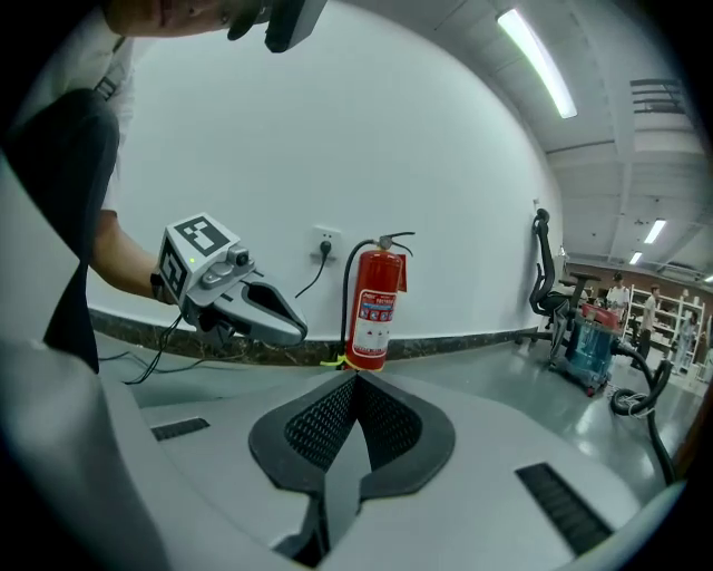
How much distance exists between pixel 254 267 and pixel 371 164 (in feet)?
1.71

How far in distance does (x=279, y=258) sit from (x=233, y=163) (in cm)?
32.5

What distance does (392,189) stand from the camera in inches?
21.38

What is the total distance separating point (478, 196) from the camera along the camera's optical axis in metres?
0.71

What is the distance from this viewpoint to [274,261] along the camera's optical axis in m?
0.45

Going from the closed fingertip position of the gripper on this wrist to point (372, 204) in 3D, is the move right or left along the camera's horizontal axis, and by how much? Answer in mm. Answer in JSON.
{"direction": "right", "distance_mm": 52}

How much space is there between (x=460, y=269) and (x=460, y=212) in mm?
268

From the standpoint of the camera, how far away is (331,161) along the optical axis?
0.46 metres

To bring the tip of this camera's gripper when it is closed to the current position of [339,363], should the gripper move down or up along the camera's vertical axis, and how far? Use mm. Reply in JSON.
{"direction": "down", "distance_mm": 177}

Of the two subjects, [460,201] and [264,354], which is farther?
[460,201]

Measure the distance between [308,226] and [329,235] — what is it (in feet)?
0.23

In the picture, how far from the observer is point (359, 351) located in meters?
0.47

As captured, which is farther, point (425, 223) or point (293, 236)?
point (425, 223)

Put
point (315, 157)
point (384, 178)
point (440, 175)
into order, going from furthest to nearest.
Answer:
point (440, 175), point (384, 178), point (315, 157)

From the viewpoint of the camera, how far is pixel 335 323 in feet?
1.82

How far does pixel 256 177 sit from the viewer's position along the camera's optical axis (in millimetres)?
392

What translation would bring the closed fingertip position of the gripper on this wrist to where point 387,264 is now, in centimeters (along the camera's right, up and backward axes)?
(8.1, 11.0, -33.4)

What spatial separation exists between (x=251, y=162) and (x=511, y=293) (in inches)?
64.29

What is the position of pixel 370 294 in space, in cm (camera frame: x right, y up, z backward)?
(3.0, -2.3, -44.5)

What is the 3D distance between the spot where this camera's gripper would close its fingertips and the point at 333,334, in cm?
47.3

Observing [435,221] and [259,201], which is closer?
[259,201]

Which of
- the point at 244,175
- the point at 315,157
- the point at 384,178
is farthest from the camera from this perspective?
the point at 384,178

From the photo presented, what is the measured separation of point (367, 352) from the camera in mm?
462

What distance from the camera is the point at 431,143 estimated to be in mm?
569

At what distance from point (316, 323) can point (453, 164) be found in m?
0.91

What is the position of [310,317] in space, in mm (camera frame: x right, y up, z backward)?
(-157, -99, -520)

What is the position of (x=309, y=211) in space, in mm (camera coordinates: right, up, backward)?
(-149, 223, -464)
